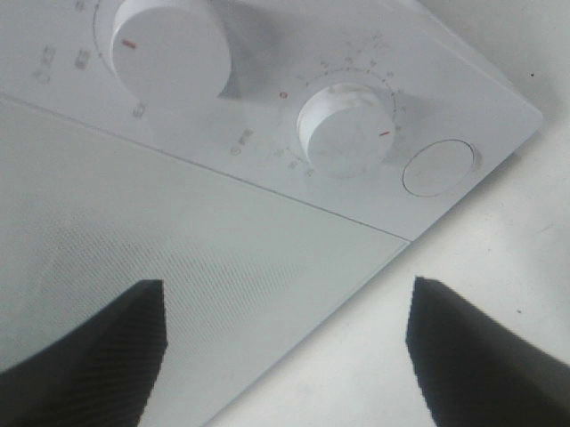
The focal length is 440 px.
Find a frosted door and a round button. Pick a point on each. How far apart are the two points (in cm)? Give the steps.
Frosted door: at (134, 241), depth ≈ 21.6 cm
Round button: at (438, 168), depth ≈ 21.5 cm
Difference across the image ≈ 15.0 cm
Depth difference = 21.6 - 21.5 = 0.1 cm
Total distance = √(difference across the image² + depth difference²) = √(15.0² + 0.1²) = 15.0 cm
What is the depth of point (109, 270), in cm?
22.6
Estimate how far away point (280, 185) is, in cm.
20.5
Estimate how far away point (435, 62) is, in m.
0.18
